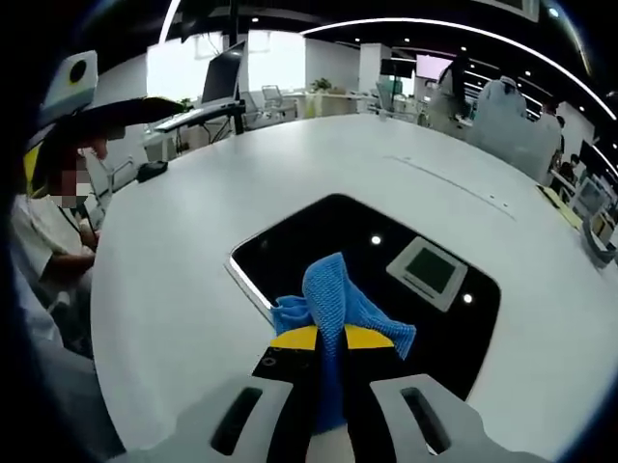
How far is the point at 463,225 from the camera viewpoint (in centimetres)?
22.5

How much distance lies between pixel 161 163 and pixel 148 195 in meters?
0.148

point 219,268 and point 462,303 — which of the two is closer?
point 462,303

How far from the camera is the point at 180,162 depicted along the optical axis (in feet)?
1.392

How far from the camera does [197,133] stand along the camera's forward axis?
2813 mm

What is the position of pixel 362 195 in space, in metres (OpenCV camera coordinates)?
(0.056, -0.056, 0.268)

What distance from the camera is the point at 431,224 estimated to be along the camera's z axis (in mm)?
224

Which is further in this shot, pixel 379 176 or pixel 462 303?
pixel 379 176

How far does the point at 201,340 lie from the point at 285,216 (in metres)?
0.159

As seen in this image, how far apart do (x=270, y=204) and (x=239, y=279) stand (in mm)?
118

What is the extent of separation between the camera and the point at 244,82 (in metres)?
3.354

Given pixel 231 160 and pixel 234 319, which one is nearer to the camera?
pixel 234 319

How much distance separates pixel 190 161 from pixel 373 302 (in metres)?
0.519

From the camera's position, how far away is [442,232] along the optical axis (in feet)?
0.697

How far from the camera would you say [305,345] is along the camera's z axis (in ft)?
0.279

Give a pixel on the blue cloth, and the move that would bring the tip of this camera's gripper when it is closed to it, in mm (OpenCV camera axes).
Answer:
(333, 294), offset (-4, -20, -9)

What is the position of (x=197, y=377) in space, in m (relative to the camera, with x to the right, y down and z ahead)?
(-0.087, 0.099, 0.097)

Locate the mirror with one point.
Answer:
(290,241)

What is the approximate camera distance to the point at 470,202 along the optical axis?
0.273 metres
